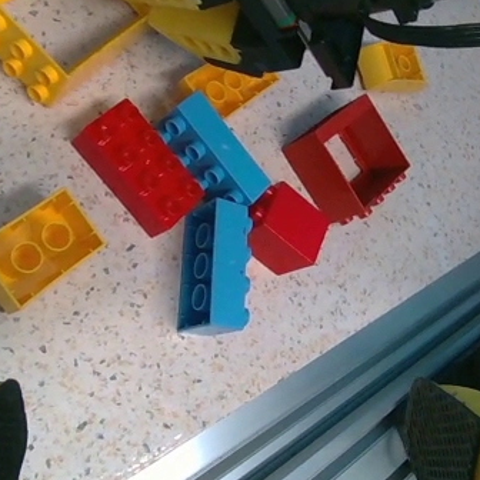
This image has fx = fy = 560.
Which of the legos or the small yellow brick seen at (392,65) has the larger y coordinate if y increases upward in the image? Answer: the small yellow brick
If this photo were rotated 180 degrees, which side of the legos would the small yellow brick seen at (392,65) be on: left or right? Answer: left
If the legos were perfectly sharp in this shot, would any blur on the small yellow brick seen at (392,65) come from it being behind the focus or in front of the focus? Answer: behind the focus
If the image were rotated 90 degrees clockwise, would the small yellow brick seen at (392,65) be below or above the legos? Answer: below
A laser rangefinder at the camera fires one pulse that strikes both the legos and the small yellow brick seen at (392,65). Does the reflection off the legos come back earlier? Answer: yes
